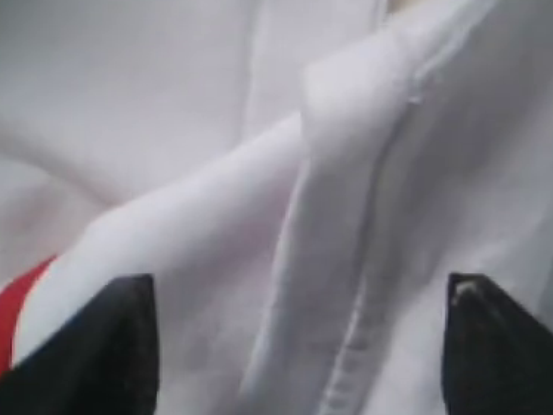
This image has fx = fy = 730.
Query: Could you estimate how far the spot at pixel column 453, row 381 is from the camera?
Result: The depth is 4.7 in.
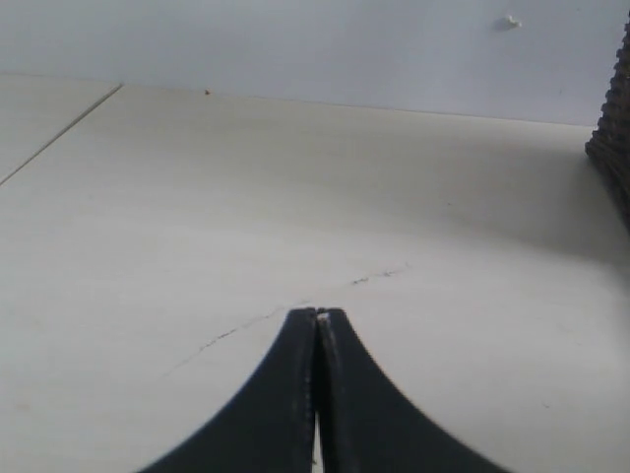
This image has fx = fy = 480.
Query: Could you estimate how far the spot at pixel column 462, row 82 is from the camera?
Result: The depth is 24.6 in.
